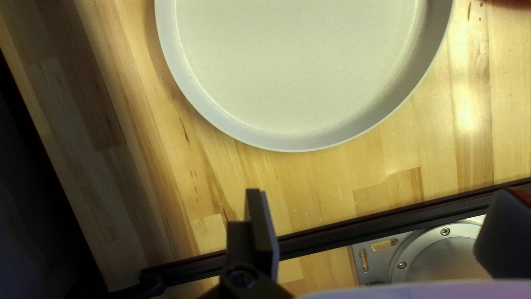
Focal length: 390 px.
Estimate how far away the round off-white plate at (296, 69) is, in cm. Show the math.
Real span ~ 22.4 cm
Edges: (173, 75), (424, 75)
Apparent span = 424 - 173 = 251 px
Depth = focal length * real span / apparent span = 390 * 22.4 / 251 = 34.8 cm
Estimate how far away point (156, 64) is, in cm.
36.7
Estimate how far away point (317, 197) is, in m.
0.410
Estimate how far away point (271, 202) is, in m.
0.414
